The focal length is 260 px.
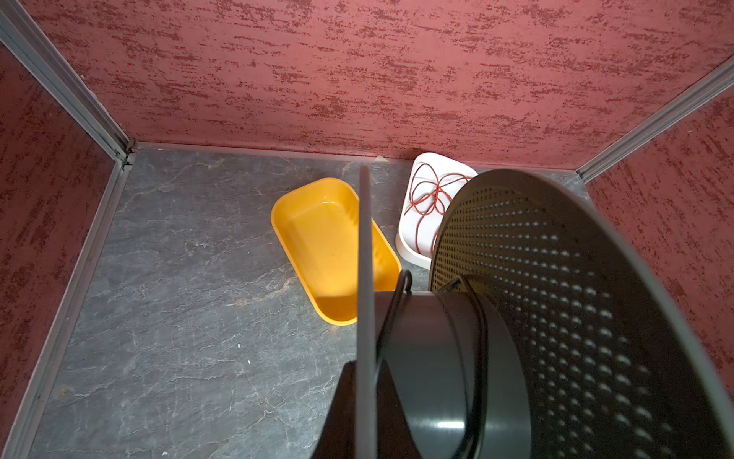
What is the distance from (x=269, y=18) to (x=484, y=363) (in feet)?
1.546

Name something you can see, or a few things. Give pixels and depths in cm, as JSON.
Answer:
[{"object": "yellow tray", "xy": [278, 222], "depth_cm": 47.0}]

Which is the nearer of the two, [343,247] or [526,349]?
[526,349]

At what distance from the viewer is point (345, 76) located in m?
0.461

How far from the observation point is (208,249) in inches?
18.56

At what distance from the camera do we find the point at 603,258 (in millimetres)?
69

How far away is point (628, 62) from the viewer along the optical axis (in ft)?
1.585

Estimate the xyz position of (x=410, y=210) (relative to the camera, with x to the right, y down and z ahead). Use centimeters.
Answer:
(10.3, -3.5, 57.8)

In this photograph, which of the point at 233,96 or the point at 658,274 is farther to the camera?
the point at 658,274

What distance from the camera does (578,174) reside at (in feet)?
2.558

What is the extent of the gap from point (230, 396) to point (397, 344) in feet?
1.337

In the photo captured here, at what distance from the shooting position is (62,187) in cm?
43.9

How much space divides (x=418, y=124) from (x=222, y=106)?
0.401 meters

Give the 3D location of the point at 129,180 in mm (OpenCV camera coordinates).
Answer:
(-452, -85, 497)

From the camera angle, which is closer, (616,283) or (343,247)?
(616,283)

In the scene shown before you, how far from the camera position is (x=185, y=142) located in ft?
1.888

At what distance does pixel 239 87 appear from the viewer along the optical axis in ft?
1.530

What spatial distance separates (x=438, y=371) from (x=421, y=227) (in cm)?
48.5
